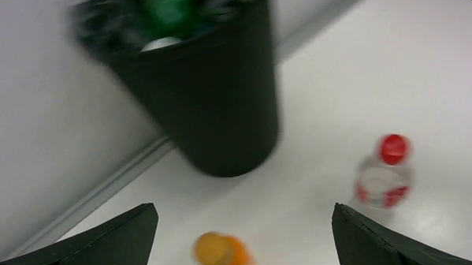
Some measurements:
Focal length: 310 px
### Name the horizontal side of the gripper, as seen in the picture, where the orange bottle at (225, 263) is.
left

### Going from the bin at (213, 95) to the orange bottle at (225, 263), what are the camera-frame left/right, up/down and forward/back distances? I need it in mm. A rough figure will do.
14 mm to the right, 184 mm down and 2 mm back

